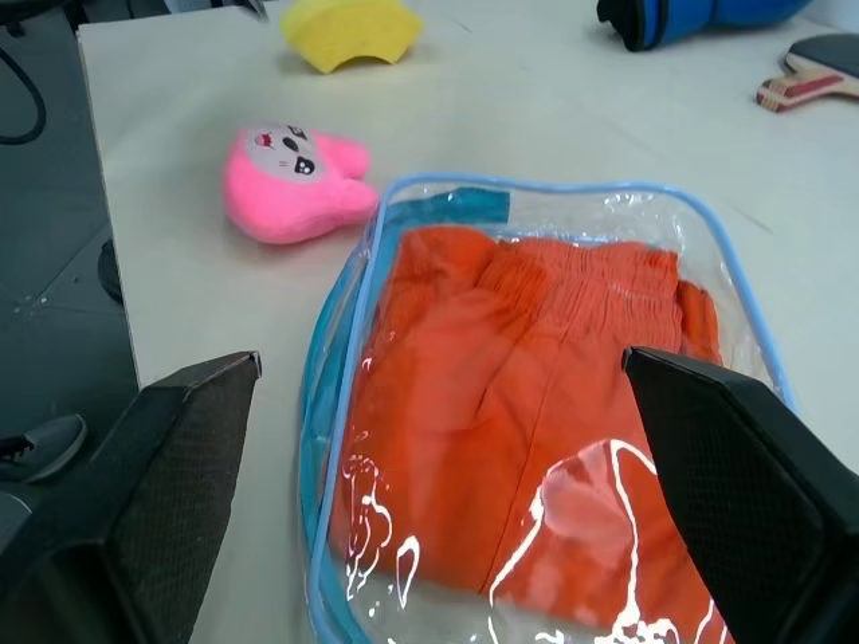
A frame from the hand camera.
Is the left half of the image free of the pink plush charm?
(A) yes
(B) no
(B) no

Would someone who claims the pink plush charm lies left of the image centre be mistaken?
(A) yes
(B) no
(B) no

